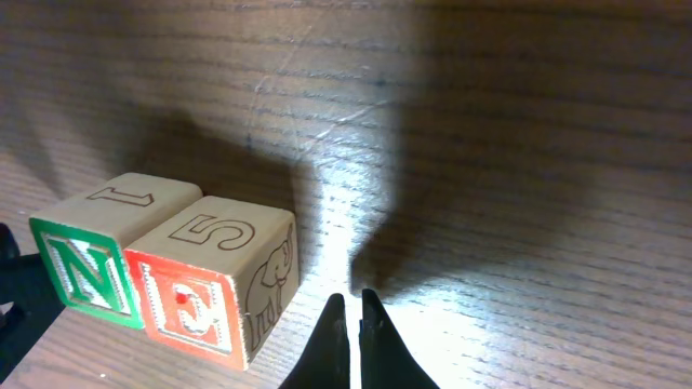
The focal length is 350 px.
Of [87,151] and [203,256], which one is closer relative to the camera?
[203,256]

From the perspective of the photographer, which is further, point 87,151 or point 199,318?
point 87,151

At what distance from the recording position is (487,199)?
0.080 m

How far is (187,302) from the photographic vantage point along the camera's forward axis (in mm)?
80

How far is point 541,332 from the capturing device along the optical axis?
0.293 ft

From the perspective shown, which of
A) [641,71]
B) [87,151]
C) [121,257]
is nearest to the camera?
[641,71]

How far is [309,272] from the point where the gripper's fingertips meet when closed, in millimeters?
18

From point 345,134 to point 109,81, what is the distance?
7.2 centimetres

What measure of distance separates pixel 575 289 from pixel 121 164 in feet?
0.437

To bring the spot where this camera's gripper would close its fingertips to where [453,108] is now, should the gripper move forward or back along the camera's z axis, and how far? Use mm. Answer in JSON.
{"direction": "back", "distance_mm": 21}

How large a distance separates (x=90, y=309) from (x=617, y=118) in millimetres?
132

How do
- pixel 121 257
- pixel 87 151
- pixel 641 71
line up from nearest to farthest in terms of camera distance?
pixel 641 71, pixel 121 257, pixel 87 151

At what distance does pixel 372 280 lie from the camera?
99 mm

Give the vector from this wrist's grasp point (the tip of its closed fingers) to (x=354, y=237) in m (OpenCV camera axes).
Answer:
(0.003, -0.023, 0.000)

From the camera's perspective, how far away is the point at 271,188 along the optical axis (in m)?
0.097

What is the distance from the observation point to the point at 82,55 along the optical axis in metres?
0.099

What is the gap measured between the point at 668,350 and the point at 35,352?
27.5 centimetres

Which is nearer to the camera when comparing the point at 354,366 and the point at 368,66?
the point at 368,66

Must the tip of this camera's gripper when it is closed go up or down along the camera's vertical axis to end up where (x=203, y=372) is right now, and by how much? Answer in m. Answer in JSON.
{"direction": "down", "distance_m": 0.041}

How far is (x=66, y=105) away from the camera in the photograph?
10.9 cm

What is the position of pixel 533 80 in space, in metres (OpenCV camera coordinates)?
(0.037, -0.022, 0.067)

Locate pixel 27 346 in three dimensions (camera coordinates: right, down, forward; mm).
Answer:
(-85, 41, 94)

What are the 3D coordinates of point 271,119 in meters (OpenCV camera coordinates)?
(-0.018, -0.019, 0.088)

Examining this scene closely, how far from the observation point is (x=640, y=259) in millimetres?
75

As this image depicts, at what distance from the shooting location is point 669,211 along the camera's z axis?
6.9 cm

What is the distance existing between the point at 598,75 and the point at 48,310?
0.476ft
